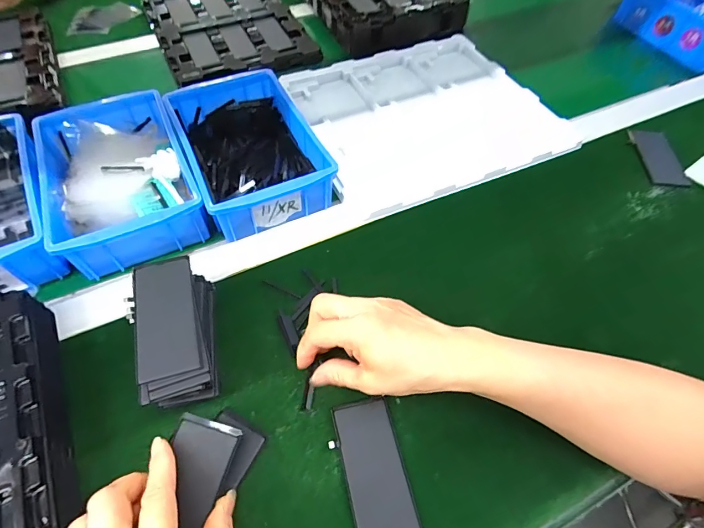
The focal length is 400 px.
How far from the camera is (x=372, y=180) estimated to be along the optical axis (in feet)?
1.53

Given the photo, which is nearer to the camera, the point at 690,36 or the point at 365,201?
the point at 365,201

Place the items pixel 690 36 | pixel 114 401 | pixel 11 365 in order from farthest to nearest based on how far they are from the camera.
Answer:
pixel 690 36 → pixel 114 401 → pixel 11 365

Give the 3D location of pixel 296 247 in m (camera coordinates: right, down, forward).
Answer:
(-0.058, -0.018, 0.408)

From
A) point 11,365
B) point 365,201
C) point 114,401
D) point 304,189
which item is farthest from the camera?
point 365,201

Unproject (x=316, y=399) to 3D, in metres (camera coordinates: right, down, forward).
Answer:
(-0.030, 0.112, 0.325)

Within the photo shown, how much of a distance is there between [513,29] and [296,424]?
143.0 centimetres

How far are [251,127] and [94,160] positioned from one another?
0.576 ft

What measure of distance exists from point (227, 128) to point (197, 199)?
15.5 cm

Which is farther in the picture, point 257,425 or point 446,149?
point 446,149

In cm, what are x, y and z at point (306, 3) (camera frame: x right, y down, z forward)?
(-8.4, -48.1, 72.6)

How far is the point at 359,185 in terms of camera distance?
46.1 centimetres

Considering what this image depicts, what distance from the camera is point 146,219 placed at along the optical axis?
1.123 ft

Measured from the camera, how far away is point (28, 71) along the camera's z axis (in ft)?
1.72

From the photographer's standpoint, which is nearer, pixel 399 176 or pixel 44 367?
pixel 44 367

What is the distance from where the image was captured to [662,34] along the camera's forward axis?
0.70m

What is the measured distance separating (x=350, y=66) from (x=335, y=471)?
1.768 ft

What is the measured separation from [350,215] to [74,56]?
527 mm

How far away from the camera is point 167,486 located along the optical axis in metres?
0.24

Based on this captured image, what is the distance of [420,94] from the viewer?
0.57 meters

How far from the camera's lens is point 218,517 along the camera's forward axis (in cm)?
25.6

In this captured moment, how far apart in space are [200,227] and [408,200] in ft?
0.73

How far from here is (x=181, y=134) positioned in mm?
415
